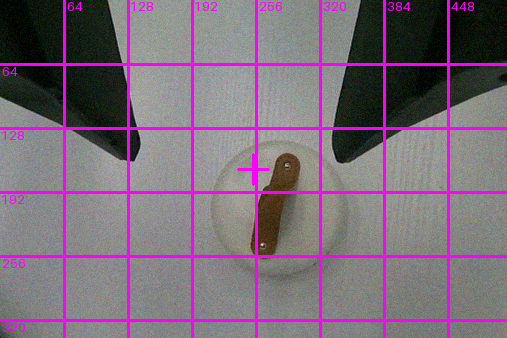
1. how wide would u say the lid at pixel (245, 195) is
10.5 centimetres
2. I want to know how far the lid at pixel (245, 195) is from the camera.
32.6 centimetres
